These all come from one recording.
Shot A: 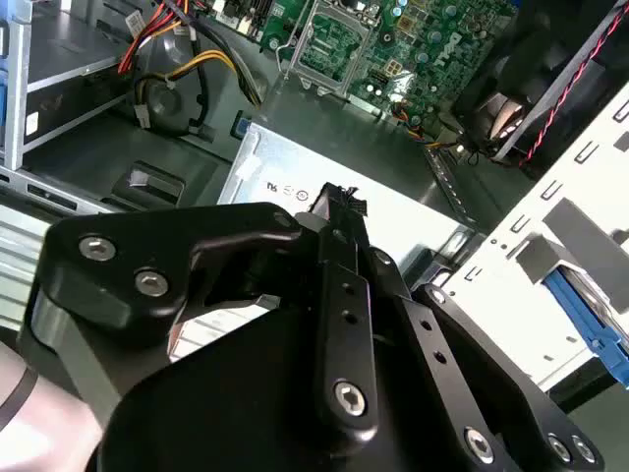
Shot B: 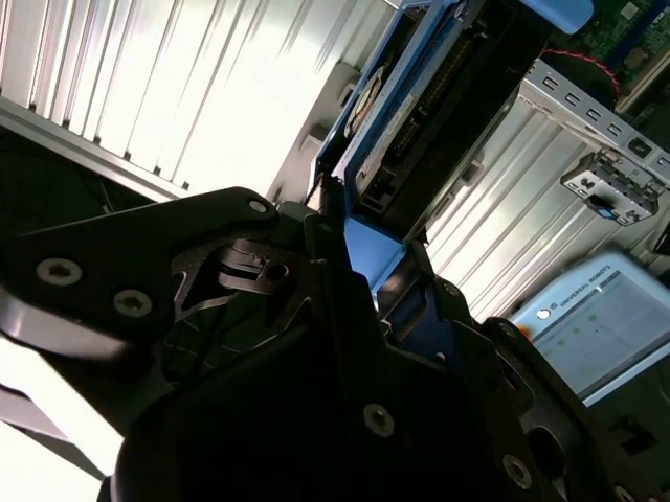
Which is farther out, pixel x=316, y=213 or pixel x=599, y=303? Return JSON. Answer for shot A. {"value": "pixel x=599, y=303"}
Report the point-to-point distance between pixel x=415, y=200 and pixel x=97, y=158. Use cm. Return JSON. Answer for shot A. {"value_cm": 21.8}
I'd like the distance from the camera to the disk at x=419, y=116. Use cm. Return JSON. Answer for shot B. {"value_cm": 12.8}
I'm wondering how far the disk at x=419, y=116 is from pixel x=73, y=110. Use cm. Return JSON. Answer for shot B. {"value_cm": 51.6}
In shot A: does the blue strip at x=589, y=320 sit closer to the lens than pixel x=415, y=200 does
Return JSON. {"value": false}
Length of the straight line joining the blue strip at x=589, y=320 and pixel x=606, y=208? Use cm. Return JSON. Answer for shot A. {"value_cm": 12.3}
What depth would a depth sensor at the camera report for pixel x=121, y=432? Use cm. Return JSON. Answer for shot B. {"value_cm": 6.0}
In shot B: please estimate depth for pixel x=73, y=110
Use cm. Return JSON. {"value_cm": 49.5}
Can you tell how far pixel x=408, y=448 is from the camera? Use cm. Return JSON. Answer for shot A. {"value_cm": 6.9}
